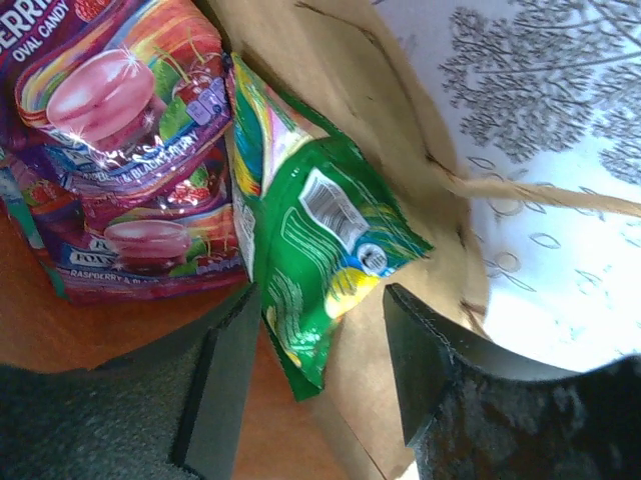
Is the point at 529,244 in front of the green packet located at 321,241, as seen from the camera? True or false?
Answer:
True
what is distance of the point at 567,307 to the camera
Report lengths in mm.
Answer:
133 mm
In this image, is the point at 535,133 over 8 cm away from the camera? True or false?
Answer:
True
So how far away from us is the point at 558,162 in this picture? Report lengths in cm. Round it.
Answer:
11 cm
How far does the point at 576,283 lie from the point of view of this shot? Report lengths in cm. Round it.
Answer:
13 cm
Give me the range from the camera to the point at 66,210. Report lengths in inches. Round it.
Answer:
9 in
